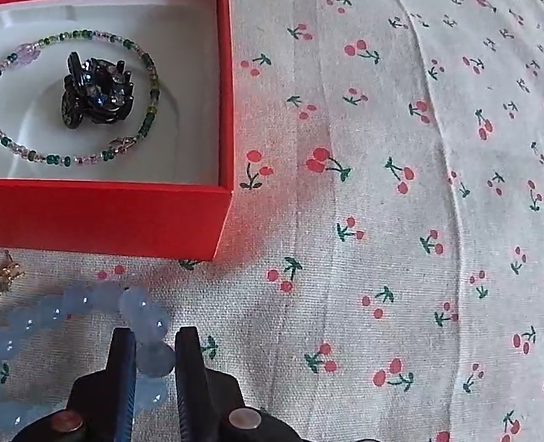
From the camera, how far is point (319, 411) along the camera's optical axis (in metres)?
0.14

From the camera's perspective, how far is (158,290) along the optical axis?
0.459ft

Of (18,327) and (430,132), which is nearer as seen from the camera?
(18,327)

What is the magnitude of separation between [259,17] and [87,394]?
184mm

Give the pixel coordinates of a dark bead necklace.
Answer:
[69, 98]

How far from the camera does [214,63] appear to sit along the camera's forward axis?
12.8 centimetres

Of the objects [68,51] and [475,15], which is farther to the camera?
[475,15]

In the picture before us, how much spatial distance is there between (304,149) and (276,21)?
75 millimetres

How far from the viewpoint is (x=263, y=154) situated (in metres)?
0.17

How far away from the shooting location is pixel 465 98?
205mm

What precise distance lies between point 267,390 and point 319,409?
2.1 cm

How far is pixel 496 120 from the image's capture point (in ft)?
0.68

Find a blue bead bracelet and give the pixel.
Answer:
(62, 327)

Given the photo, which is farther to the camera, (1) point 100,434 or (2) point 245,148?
(2) point 245,148

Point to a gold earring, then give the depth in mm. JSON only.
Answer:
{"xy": [8, 272], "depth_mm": 129}

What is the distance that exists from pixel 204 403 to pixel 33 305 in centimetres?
8.7

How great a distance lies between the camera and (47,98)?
121mm

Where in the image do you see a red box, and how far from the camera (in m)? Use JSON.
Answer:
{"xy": [9, 205], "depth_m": 0.097}

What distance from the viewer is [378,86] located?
193mm

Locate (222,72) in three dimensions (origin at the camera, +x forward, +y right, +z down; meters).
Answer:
(0.117, -0.013, -0.044)

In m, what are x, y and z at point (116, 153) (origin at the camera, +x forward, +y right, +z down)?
(0.115, -0.046, -0.020)
